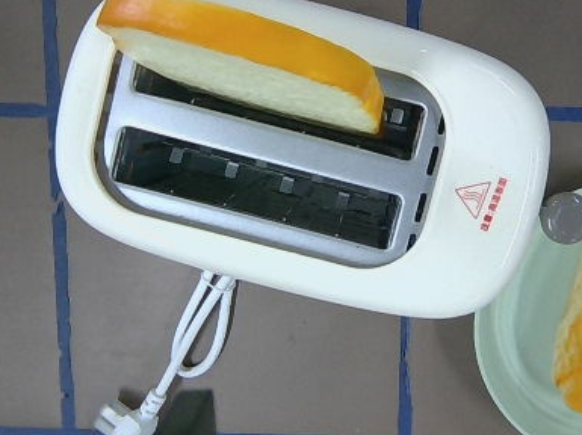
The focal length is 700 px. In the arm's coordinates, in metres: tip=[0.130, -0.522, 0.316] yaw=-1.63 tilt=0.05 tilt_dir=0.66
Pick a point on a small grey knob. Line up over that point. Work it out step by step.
Small grey knob: at (566, 213)
Going straight down, the gripper lands at: (411, 250)
Error right in the picture ≈ 0.072 m
Error up in the picture ≈ 0.012 m
Picture right, in the arm's axes = (cos(yaw), sin(yaw)) = (cos(-1.63), sin(-1.63)) = (-0.059, -0.998)
Picture up, in the arm's axes = (-sin(yaw), cos(yaw)) = (0.998, -0.059)
Move = error right × picture right + error up × picture up = 0.072 × (-0.059, -0.998) + 0.012 × (0.998, -0.059) = (0.008, -0.073) m
Goal = tip + move = (0.130, -0.522) + (0.008, -0.073) = (0.138, -0.595) m
Distance to move = √(0.008² + (-0.073)²) = 0.073 m
Lined up before the move (within 0.02 m)? 0.073 ≥ 0.02, so no
